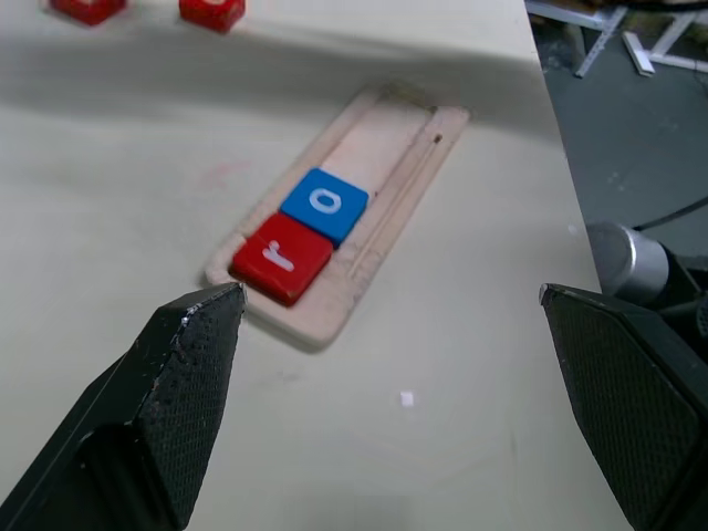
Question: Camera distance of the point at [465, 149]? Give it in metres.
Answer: 0.249 metres

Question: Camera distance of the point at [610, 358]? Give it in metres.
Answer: 0.075 metres

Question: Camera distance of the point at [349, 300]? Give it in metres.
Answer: 0.180 metres

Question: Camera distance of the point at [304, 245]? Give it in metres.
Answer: 0.185 metres

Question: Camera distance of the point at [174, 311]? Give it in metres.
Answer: 0.075 metres

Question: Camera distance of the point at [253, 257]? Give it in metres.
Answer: 0.177 metres

